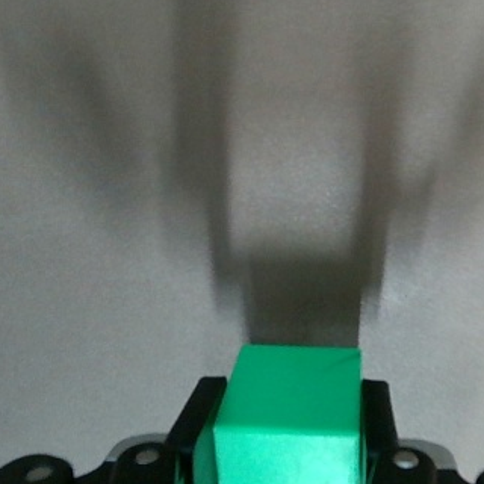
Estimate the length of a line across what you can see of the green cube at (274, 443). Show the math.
Real span ~ 3.2 cm
Endpoints: (215, 443), (360, 443)
Apparent span = 360 - 215 = 145 px
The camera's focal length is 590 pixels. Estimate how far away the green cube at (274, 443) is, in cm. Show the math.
Depth = focal length * real span / apparent span = 590 * 3.2 / 145 = 13.0 cm
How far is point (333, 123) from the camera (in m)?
0.157
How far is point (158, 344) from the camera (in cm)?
19.2
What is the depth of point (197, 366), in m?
0.197
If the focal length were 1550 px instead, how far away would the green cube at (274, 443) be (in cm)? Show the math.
Depth = focal length * real span / apparent span = 1550 * 3.2 / 145 = 34.2 cm
